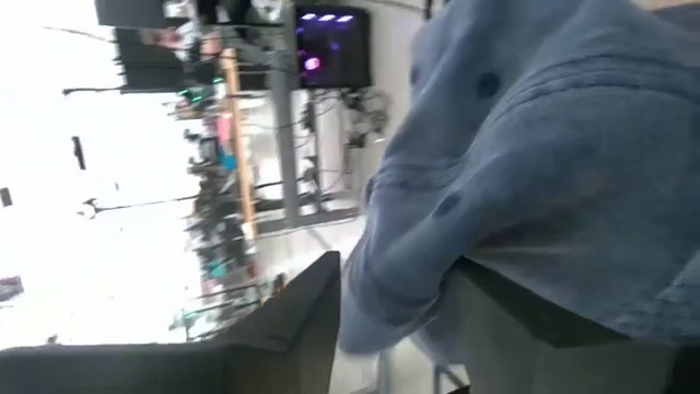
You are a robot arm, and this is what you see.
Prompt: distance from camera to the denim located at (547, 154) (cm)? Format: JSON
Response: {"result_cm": 10}

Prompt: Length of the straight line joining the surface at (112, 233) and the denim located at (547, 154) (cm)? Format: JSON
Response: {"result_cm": 467}

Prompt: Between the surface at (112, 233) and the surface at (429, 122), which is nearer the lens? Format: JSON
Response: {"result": "surface at (429, 122)"}

